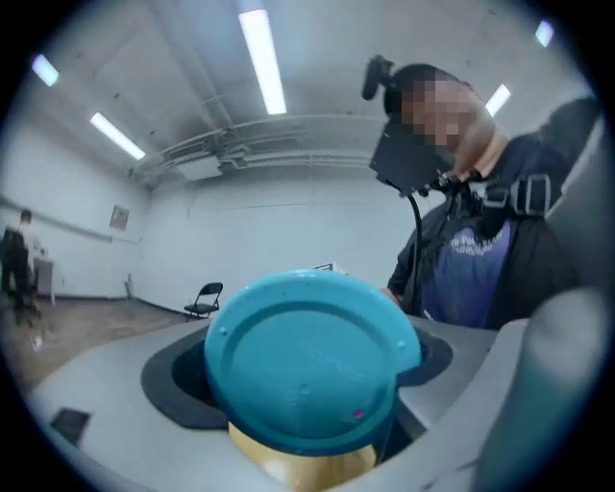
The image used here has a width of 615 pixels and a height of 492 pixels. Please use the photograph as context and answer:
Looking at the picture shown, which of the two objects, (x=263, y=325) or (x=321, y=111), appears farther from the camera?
(x=321, y=111)

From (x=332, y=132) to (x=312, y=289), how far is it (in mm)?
4033

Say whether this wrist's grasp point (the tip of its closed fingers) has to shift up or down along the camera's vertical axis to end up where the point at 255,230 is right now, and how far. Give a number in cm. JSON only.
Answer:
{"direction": "up", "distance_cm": 39.2}

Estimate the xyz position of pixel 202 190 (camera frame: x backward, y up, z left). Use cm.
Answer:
(-342.4, 153.8, 294.2)

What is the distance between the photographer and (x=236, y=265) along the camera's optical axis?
9.743ft

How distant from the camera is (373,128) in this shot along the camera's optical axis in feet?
9.002

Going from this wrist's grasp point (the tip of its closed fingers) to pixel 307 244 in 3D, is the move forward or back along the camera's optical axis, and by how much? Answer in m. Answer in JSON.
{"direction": "forward", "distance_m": 2.916}

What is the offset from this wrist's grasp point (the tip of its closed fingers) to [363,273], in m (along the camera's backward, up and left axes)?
(-2.750, -0.530, -1.168)

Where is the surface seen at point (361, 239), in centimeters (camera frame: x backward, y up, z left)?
(-300.3, 11.9, -118.0)

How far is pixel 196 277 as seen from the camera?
293.3cm

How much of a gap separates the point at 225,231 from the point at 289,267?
1766 mm

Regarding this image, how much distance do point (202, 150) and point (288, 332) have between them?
13.192 feet

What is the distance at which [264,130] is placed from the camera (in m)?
2.844

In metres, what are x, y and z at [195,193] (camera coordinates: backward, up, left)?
(-3.419, 1.479, 3.177)

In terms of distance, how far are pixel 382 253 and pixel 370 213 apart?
3.058 ft

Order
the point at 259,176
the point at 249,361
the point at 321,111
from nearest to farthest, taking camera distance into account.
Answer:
the point at 249,361
the point at 321,111
the point at 259,176

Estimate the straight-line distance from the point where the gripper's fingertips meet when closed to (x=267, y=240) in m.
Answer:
3.081

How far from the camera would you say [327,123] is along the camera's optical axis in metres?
2.745

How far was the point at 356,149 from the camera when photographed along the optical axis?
3.295 m

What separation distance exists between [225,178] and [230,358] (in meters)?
4.469

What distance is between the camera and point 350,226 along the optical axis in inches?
120.95

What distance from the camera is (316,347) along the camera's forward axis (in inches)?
2.49

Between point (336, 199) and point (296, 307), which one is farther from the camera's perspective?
point (336, 199)

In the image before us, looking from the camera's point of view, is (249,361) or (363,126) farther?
(363,126)

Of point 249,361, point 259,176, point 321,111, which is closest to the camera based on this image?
point 249,361

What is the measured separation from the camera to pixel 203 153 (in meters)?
2.576
